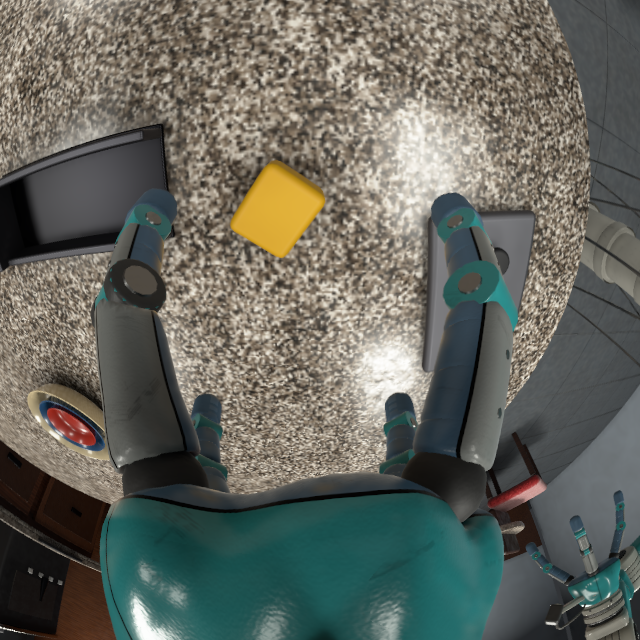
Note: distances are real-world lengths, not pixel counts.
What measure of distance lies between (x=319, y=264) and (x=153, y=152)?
0.207 m

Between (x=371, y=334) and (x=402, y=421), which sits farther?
(x=371, y=334)

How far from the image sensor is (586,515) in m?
2.394

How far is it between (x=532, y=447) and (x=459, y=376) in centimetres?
335.6

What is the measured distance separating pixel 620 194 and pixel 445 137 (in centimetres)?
169.4

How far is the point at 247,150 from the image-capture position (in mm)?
243

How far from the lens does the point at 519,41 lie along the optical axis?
166mm

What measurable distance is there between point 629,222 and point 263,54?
202.7 cm

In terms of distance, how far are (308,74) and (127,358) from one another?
27.3cm

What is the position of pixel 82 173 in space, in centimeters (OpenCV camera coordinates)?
(-25.2, -15.5, 22.5)

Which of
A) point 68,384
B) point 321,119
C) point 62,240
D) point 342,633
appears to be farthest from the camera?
point 68,384

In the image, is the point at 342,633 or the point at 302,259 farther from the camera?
the point at 302,259

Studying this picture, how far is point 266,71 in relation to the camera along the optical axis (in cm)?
20.0

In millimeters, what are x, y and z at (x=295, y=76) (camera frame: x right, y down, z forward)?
(-21, -213, 205)

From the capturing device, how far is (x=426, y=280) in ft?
1.086

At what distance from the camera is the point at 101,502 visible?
213.2cm

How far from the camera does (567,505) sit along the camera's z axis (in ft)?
9.254

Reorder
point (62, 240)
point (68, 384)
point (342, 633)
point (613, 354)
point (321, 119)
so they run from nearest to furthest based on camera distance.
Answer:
1. point (342, 633)
2. point (321, 119)
3. point (62, 240)
4. point (68, 384)
5. point (613, 354)

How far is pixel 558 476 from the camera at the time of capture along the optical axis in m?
3.187

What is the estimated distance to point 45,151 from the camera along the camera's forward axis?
0.204 metres

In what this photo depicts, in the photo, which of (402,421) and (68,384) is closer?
(402,421)

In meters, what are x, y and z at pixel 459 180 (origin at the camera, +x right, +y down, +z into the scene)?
(0.142, -0.142, 0.264)

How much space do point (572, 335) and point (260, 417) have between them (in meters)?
1.993
